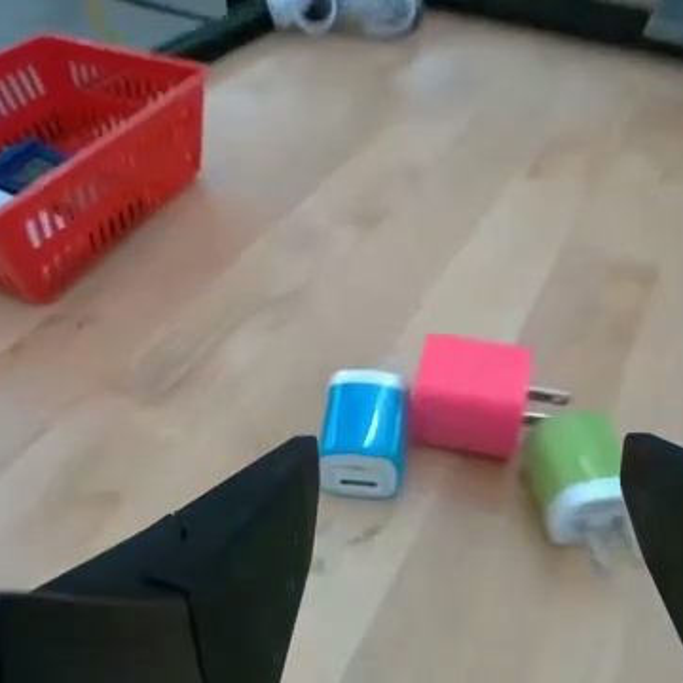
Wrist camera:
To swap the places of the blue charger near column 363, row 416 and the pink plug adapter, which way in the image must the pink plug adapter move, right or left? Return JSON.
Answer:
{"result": "left"}
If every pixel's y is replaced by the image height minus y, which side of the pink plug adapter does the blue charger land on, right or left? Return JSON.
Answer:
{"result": "left"}
